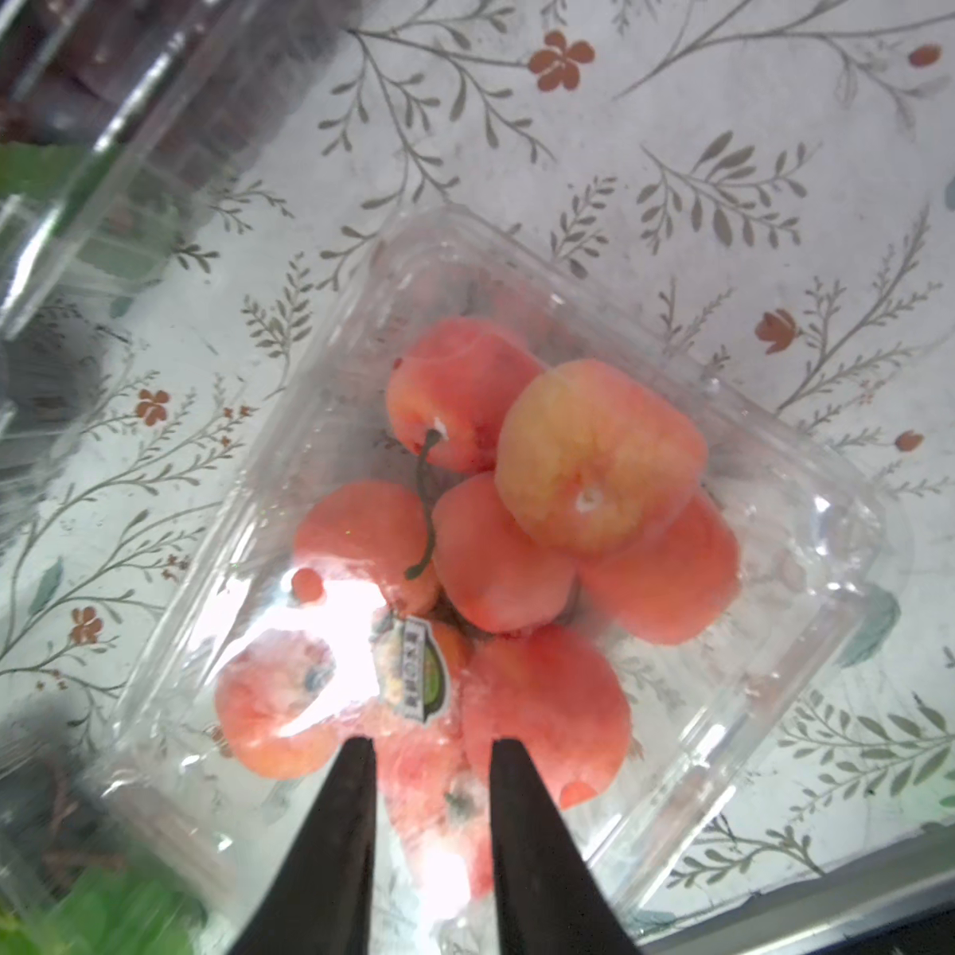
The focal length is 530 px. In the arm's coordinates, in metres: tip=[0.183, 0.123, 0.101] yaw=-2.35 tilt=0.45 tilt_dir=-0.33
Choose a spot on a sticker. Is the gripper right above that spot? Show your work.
Sticker: at (411, 674)
Spot straight below the gripper: (475, 659)
Gap right in the picture: about -0.016 m
Gap up in the picture: about -0.003 m
Picture right, in the arm's axes = (cos(yaw), sin(yaw)) = (cos(-2.35), sin(-2.35)) = (-0.703, -0.711)
Picture up, in the arm's axes = (-sin(yaw), cos(yaw)) = (0.711, -0.703)
Move = gap right * picture right + gap up * picture up = -0.016 * (-0.703, -0.711) + (-0.003) * (0.711, -0.703) = (0.009, 0.013) m
Goal = tip + move = (0.183, 0.123) + (0.009, 0.013) = (0.192, 0.136) m
Length of the move = sqrt(0.009^2 + 0.013^2) = 0.016 m
Lined up (within 0.02 m)? 0.016 < 0.02, so yes
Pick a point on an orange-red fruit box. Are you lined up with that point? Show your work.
Orange-red fruit box: at (832, 528)
Spot straight below the gripper: (475, 659)
Gap right in the picture: about 0.107 m
Gap up in the picture: about 0.028 m
Picture right, in the arm's axes = (cos(yaw), sin(yaw)) = (cos(-2.35), sin(-2.35)) = (-0.703, -0.711)
Picture up, in the arm's axes = (-sin(yaw), cos(yaw)) = (0.711, -0.703)
Move = gap right * picture right + gap up * picture up = 0.107 * (-0.703, -0.711) + 0.028 * (0.711, -0.703) = (-0.055, -0.096) m
Goal = tip + move = (0.183, 0.123) + (-0.055, -0.096) = (0.128, 0.027) m
Length of the move = sqrt((-0.055)^2 + (-0.096)^2) = 0.111 m
Lined up (within 0.02 m)? 0.111 >= 0.02, so no
